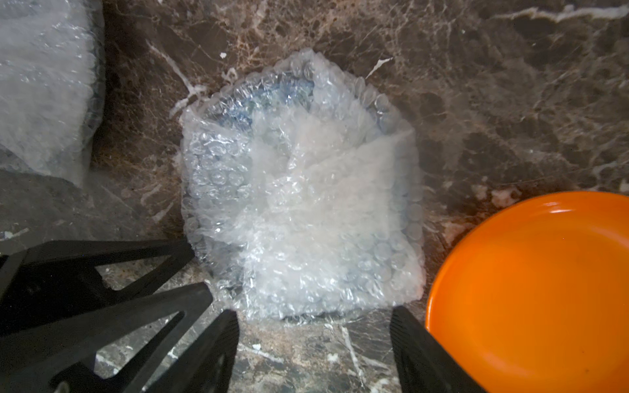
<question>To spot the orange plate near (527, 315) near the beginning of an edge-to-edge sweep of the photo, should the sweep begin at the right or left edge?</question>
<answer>Right.</answer>
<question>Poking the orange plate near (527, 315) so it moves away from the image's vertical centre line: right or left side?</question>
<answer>Left.</answer>
